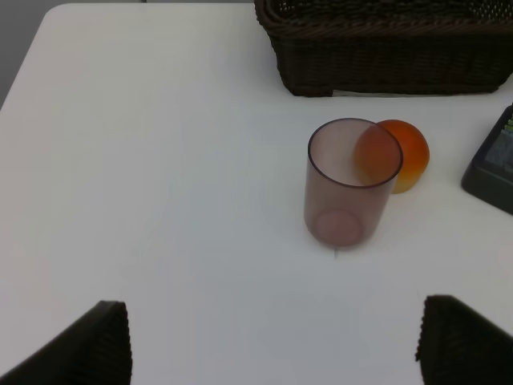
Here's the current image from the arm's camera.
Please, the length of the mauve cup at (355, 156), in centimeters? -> 10.5 cm
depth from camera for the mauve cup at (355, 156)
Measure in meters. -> 0.406 m
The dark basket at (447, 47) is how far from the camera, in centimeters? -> 46.1 cm
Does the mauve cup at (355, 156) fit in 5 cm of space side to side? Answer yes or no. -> no
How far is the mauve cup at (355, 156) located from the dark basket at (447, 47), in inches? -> 6.0 in
